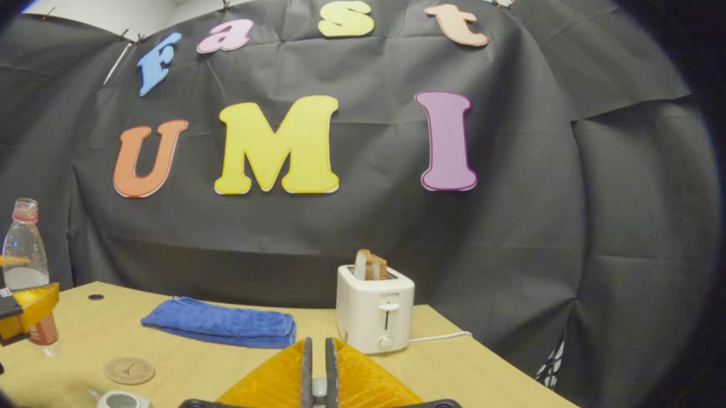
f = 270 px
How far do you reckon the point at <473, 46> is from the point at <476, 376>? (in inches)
~39.1in
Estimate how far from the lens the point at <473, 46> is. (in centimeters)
Its depth is about 69.0cm.
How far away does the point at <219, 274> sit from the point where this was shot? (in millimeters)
That's 624mm.
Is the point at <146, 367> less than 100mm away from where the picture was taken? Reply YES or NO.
NO
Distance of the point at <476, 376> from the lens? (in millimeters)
Close to 318mm.
